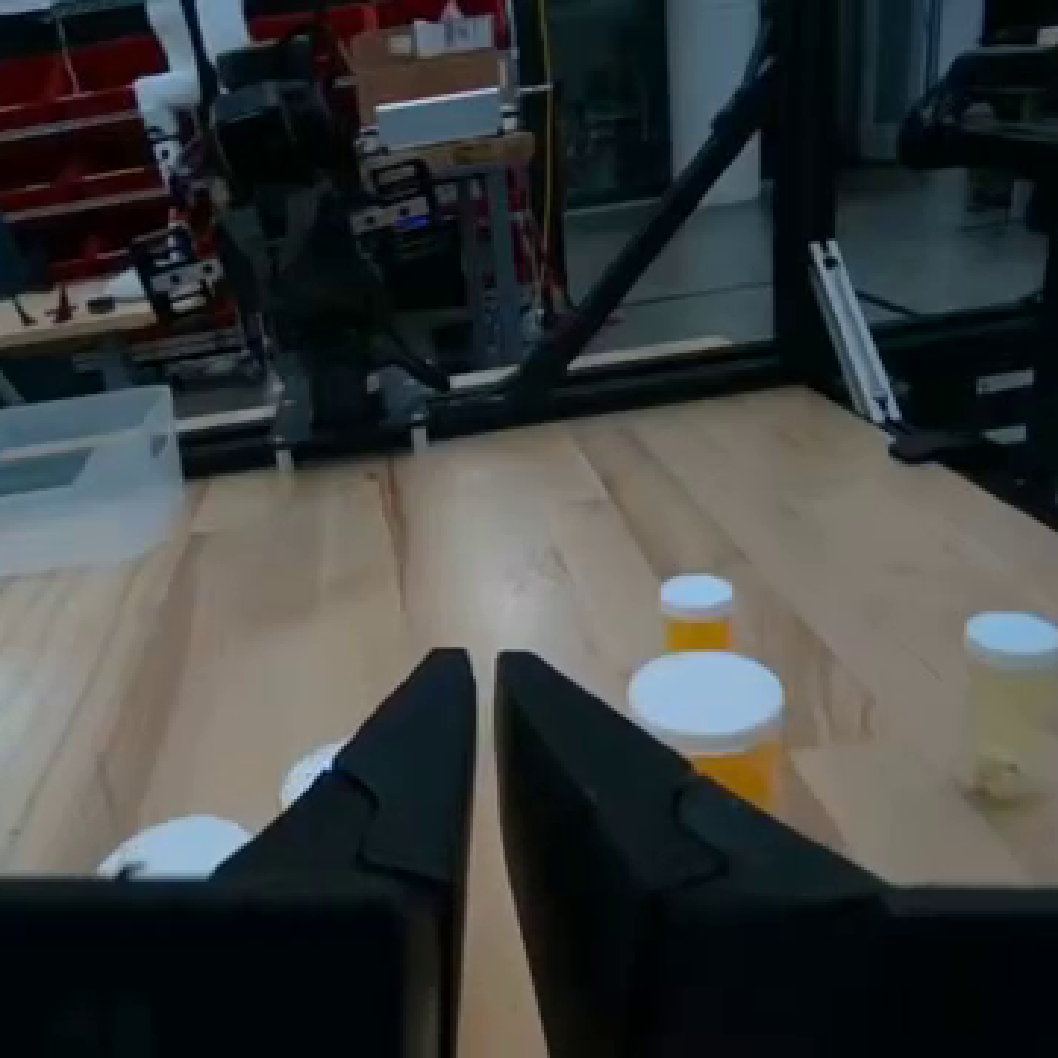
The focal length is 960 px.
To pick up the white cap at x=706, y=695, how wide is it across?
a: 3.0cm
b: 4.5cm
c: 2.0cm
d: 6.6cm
b
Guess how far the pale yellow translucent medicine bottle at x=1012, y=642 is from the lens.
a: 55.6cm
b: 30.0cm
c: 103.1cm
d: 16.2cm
b
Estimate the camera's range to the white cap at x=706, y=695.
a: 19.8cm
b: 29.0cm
b
